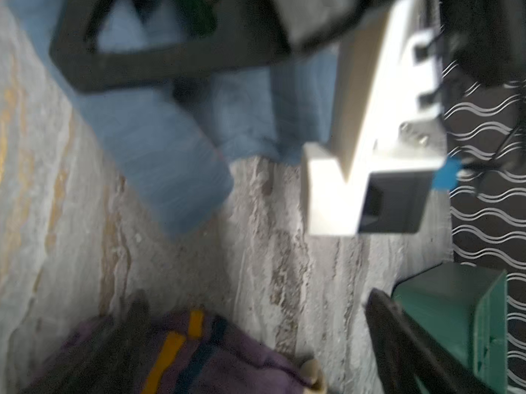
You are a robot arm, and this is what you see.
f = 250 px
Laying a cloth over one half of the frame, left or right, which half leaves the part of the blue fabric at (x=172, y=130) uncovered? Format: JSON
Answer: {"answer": "right"}
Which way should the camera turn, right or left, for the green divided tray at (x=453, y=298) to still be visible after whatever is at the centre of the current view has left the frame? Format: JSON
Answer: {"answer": "right"}
